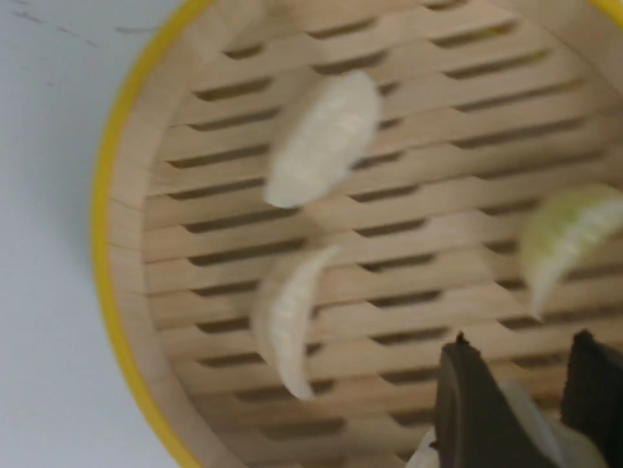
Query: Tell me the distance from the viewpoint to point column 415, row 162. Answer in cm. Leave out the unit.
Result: 24.0
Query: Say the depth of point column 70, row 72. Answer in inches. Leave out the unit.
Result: 12.1
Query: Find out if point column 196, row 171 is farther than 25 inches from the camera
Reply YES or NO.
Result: NO
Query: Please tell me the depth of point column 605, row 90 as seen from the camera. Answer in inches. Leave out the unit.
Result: 9.0
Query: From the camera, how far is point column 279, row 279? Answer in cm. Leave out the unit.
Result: 23.7
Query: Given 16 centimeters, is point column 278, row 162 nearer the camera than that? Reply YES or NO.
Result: NO
